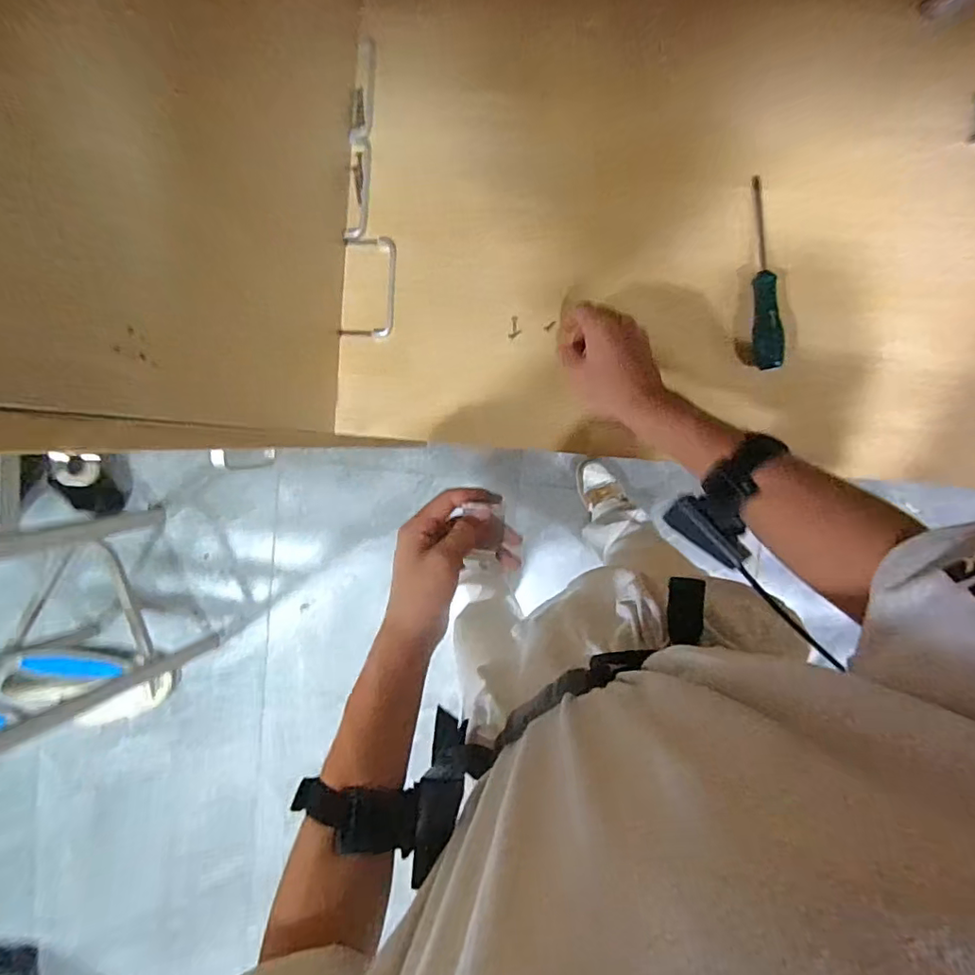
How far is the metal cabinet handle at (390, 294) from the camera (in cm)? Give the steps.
Opposite edges: (372, 237), (365, 338)
Real size ≈ 10.9 cm
Size in pixels = √((372 - 365)² + (338 - 237)²) = 101 px
Focal length ≈ 550 px
Depth = focal length · real size / size in pixels = 550 · 10.9 / 101 = 59.4 cm
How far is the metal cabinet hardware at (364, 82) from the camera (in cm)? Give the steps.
Opposite edges: (369, 36), (360, 139)
Real size ≈ 10.6 cm
Size in pixels = √((369 - 360)² + (139 - 36)²) = 103 px
Depth = focal length · real size / size in pixels = 550 · 10.6 / 103 = 56.6 cm
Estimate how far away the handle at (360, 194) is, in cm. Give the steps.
Opposite edges: (363, 137), (355, 241)
Real size ≈ 11.1 cm
Size in pixels = √((363 - 355)² + (241 - 137)²) = 104 px
Depth = focal length · real size / size in pixels = 550 · 11.1 / 104 = 58.7 cm
